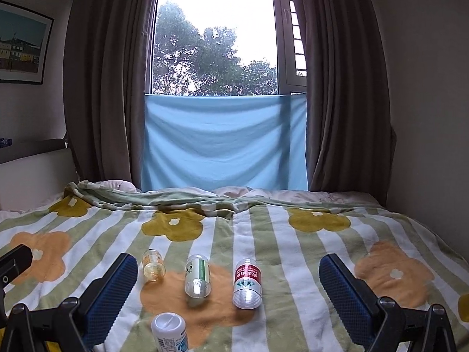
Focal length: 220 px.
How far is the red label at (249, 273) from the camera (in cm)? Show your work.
Physical size ≈ 5.7 cm
Opposite edges: (235, 272), (261, 275)
Apparent size = √((261 - 235)² + (275 - 272)²) = 26 px
Depth = focal length · physical size / apparent size = 220 · 5.7 / 26 = 48.2 cm
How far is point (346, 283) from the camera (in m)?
0.08
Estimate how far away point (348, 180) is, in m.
1.21
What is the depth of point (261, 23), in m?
1.14
